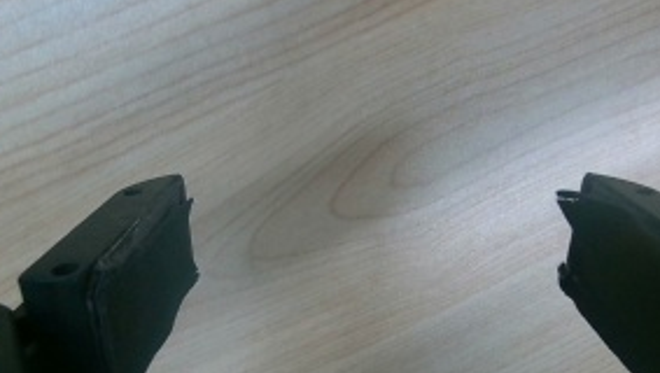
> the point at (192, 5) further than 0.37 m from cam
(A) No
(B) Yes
(A)
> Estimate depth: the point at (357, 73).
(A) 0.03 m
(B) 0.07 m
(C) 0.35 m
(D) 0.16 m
(D)
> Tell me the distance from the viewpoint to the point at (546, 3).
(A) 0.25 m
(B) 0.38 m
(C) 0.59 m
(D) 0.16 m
(D)
